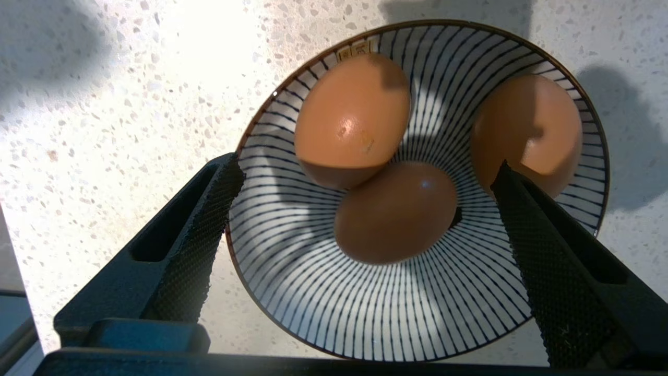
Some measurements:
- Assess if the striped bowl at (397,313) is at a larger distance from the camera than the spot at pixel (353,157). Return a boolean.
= True
